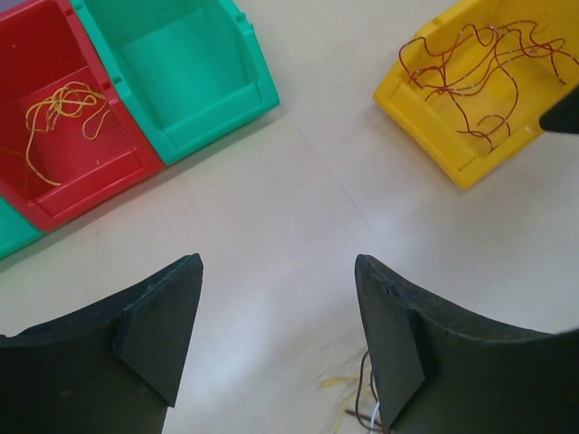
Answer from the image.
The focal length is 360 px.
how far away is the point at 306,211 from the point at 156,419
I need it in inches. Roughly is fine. Just about 9 in.
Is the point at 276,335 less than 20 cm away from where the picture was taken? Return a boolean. false
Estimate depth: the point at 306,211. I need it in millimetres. The camera is 327 mm from the point at 306,211.
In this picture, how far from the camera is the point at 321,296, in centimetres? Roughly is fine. 30 cm or so.
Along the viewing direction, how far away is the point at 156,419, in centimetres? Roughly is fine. Maybe 11 cm.
